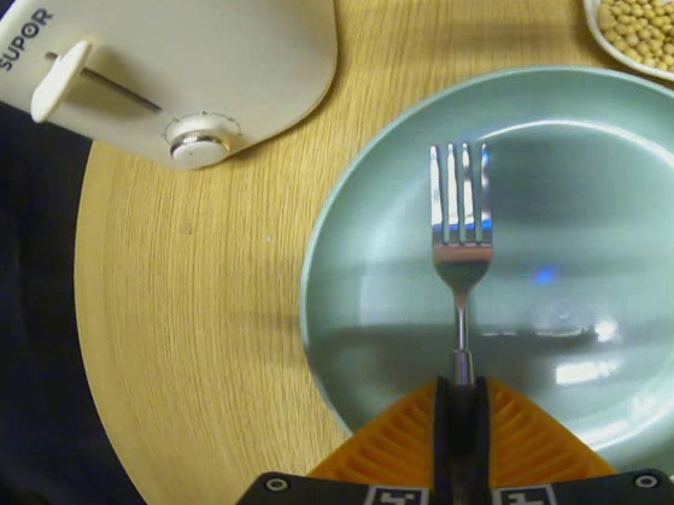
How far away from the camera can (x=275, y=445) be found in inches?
7.85

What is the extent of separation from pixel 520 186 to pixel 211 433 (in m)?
0.240

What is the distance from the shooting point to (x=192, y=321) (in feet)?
0.730

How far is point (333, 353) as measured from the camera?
0.518 feet

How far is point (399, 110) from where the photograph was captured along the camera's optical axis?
18.0cm

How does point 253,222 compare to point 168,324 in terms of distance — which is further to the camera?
point 168,324

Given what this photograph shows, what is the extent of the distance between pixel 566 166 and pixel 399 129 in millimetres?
72

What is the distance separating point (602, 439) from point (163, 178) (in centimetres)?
29.4

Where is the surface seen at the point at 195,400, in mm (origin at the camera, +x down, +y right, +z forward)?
(104, -96, 223)

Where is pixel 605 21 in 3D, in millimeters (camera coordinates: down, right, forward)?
(-134, 122, 129)

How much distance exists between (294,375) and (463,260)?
0.109m

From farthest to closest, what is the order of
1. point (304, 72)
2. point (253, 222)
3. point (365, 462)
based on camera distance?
1. point (253, 222)
2. point (304, 72)
3. point (365, 462)

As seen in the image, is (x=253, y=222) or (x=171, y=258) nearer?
(x=253, y=222)

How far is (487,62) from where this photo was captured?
16.5cm

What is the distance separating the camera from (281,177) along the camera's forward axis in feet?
0.663

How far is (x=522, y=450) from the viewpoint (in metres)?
0.083

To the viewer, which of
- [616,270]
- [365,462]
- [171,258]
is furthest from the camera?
[171,258]

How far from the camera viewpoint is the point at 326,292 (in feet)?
0.515

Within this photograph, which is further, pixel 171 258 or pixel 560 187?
pixel 171 258

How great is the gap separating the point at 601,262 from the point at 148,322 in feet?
0.859

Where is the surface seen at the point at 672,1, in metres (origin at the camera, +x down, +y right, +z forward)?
(-0.159, 0.165, 0.111)

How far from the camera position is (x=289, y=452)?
19.6 centimetres

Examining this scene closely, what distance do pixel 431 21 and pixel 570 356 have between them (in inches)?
8.25
